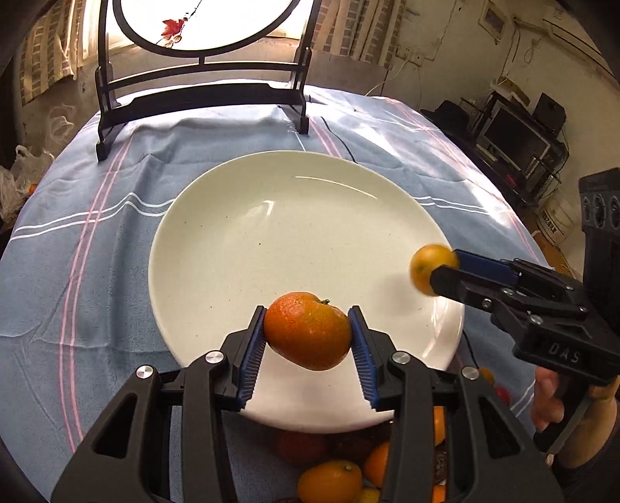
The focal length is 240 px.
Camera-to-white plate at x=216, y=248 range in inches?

About 7.3 inches

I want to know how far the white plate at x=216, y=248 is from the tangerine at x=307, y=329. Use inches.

About 4.8 inches

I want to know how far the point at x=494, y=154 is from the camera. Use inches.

About 43.1 inches

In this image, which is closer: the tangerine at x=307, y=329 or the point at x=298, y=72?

The tangerine at x=307, y=329

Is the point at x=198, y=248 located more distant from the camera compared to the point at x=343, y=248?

Nope

